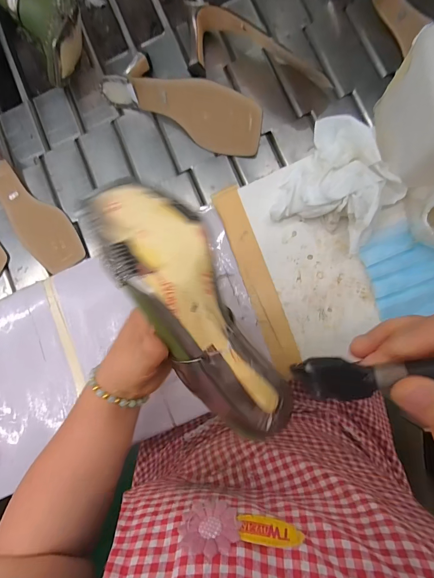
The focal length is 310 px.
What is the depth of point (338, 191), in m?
0.341
